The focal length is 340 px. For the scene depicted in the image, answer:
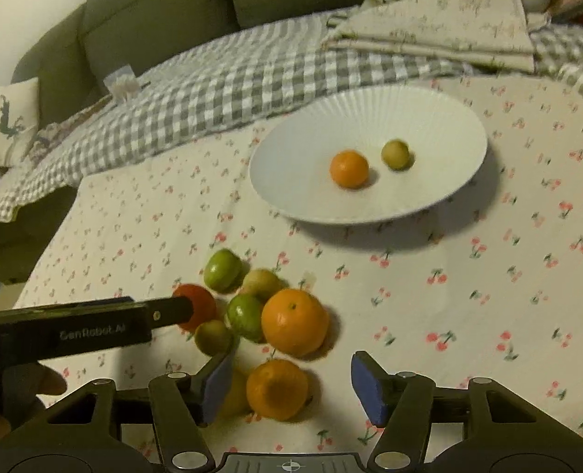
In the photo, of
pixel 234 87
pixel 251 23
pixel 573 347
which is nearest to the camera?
pixel 573 347

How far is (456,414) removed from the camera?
2.97 inches

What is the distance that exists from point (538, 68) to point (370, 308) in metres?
0.39

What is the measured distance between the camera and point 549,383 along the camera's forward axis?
141 millimetres

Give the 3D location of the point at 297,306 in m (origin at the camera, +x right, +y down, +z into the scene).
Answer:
(0.004, 0.042, 0.205)

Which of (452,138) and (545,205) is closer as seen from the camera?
(545,205)

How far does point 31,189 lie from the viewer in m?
0.69

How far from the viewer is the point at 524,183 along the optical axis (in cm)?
24.1

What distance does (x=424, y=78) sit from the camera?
0.37 meters

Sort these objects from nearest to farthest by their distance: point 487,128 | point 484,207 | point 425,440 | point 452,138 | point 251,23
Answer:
point 425,440, point 484,207, point 452,138, point 487,128, point 251,23

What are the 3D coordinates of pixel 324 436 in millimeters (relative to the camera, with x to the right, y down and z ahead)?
(19, 113, 172)

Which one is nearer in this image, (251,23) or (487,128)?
(487,128)

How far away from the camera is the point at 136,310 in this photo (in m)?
0.17

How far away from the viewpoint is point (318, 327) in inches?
7.95

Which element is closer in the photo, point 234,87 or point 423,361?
point 423,361

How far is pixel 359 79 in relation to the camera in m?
0.41

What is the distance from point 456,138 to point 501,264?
12.4 cm

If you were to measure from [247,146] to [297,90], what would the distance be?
10.6cm

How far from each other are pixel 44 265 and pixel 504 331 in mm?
594

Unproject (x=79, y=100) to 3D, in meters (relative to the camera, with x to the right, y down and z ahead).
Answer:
(-0.794, -0.540, 1.062)

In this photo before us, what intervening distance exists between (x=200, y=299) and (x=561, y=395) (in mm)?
250

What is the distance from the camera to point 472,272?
21.0 centimetres

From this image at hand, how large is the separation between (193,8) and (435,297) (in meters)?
1.03
